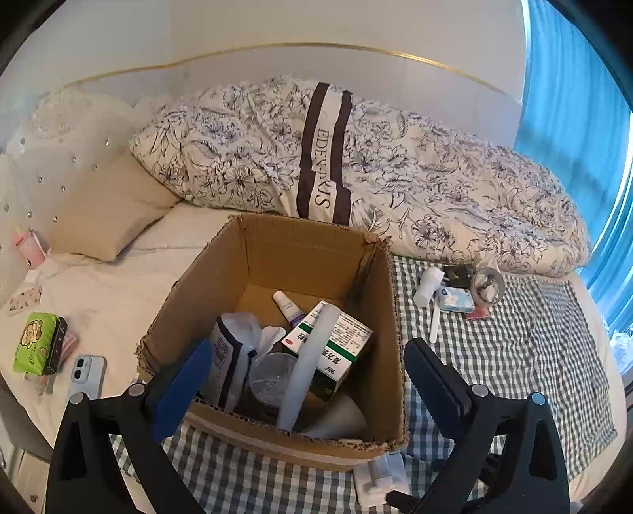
From the floral duvet at <435, 169> to the white bottle at <429, 285> it is 43.2 cm.
Measured point to point, the cardboard box at <222, 276> and the thin white stick at <434, 320> are 36.6 cm apart.
The camera sees the crumpled bag at <234, 356> at a depth of 21.2 cm.
